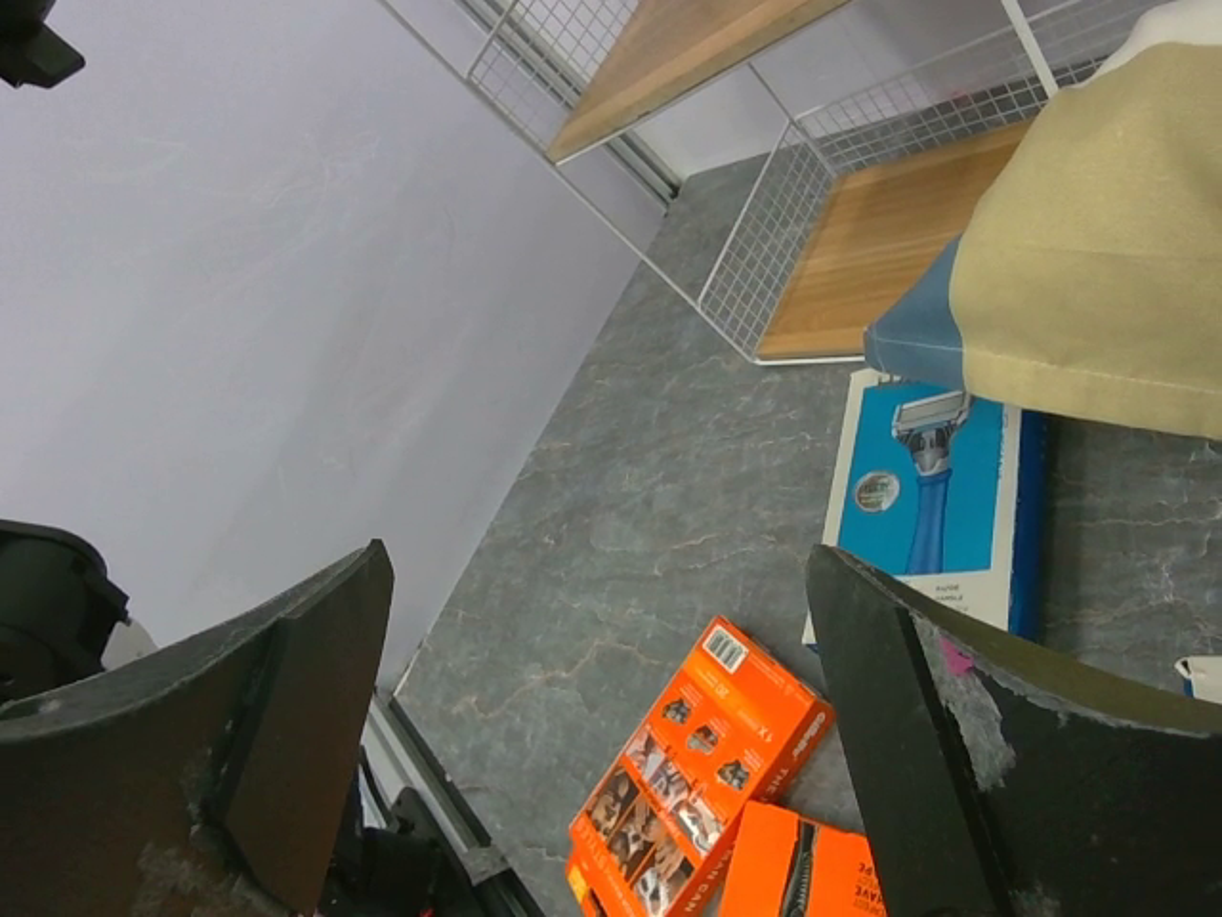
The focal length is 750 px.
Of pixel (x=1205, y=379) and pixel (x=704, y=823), pixel (x=704, y=823) is lower.
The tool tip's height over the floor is 0.292 metres.
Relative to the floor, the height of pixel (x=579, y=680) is 0.000 metres.
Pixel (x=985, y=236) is 0.158 metres above the floor.
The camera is 0.378 metres above the floor.
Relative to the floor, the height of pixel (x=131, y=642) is 0.300 metres.
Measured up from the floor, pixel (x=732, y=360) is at 0.000 metres.
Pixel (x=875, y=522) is 0.032 metres above the floor.
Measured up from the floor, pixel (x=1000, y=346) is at 0.119 metres.
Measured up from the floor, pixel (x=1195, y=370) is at 0.114 metres.
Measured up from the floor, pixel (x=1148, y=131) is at 0.175 metres.
